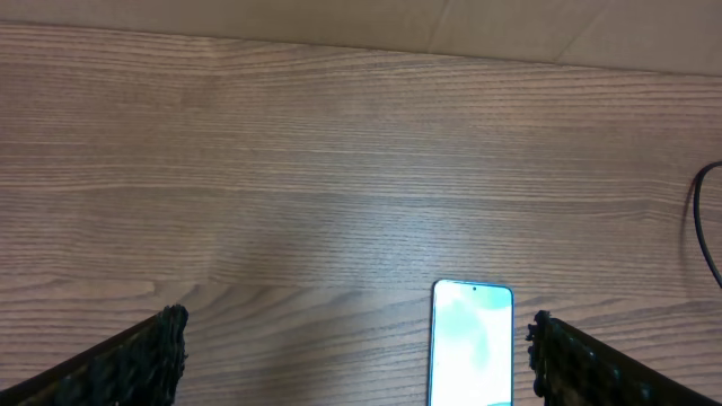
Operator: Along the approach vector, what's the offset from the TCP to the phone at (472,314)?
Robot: 18.7 cm more.
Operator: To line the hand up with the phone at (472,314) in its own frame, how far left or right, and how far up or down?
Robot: You'd move 10.1 cm to the right and 16.7 cm down.
